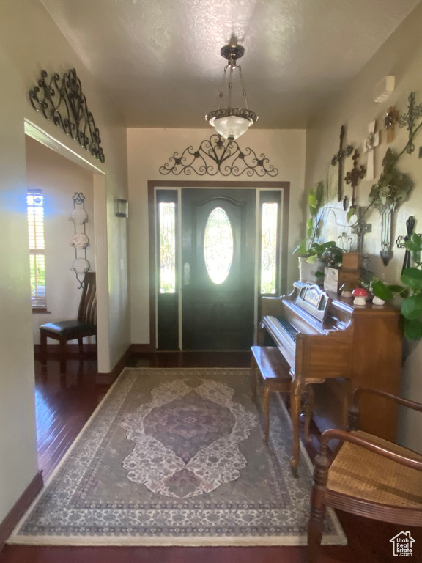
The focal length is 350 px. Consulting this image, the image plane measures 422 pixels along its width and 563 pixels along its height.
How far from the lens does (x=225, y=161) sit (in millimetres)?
4258

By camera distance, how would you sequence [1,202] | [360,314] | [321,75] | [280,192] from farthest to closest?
[280,192]
[321,75]
[360,314]
[1,202]

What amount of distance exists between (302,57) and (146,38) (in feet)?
3.76

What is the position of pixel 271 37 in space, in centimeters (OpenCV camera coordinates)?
(41, -165, 233)

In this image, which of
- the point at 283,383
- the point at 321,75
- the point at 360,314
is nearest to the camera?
the point at 360,314

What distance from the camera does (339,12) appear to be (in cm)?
210

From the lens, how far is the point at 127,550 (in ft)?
5.41

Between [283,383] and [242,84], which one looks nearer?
[283,383]

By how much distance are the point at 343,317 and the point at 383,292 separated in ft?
0.93

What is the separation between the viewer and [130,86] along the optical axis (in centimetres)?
305

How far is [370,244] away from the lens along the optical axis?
101 inches

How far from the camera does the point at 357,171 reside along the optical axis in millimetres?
2740

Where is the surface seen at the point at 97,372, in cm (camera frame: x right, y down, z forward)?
(-126, 100, 382)

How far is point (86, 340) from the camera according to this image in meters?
4.40

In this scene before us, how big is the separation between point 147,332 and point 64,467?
232 cm

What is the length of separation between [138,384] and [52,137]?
2.39 metres

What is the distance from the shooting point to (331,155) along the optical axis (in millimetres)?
3375

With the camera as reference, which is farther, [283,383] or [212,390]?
[212,390]

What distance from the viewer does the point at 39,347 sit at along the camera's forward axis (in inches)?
175

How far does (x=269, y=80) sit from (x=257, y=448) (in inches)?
116

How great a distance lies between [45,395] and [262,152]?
11.8 ft

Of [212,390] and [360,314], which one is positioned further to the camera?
[212,390]

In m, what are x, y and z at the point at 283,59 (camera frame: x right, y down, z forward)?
(0.55, -1.67, 2.60)
